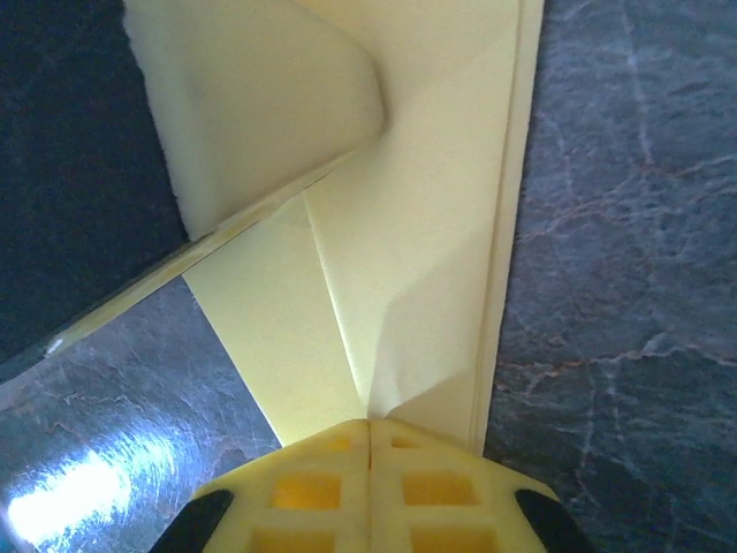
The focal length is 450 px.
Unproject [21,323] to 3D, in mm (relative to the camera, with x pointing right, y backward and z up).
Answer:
(-38, -48, -5)

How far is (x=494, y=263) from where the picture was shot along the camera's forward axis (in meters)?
0.073

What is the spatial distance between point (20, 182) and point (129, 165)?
1.1 centimetres

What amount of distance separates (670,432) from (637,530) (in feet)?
0.058

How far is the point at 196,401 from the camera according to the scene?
0.130 meters

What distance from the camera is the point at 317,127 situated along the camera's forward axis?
0.061 meters

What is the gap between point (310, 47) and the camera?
0.061 m

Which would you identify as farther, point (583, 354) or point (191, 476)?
point (191, 476)

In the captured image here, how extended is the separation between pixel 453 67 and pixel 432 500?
0.069 m

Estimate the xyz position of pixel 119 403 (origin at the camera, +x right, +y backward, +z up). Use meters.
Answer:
(-0.089, -0.157, -0.046)

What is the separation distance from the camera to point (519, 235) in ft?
0.232

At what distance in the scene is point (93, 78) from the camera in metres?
0.046

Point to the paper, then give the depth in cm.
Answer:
[426,230], 7.8 cm

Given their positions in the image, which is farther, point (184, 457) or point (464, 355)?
point (184, 457)

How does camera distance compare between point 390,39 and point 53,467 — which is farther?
point 53,467

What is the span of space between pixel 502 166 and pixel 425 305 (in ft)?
0.089

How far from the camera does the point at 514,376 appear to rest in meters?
0.075

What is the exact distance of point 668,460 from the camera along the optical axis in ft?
0.212
